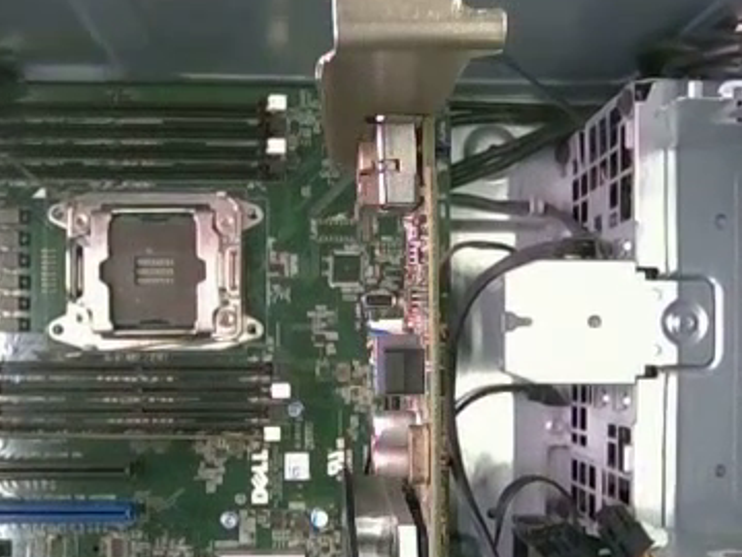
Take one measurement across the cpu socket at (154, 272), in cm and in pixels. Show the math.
True size ≈ 8.5 cm
Opposite edges: (64, 272), (242, 272)
Size in pixels = 242 - 64 = 178 px
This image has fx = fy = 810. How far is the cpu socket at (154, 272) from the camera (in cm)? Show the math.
Depth = focal length * true size / size in pixels = 810 * 8.5 / 178 = 38.7 cm
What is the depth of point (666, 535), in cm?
31.5
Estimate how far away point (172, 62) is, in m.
0.369
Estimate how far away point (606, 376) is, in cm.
32.1
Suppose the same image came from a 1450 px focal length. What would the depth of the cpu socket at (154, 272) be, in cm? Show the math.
Depth = focal length * true size / size in pixels = 1450 * 8.5 / 178 = 69.2 cm
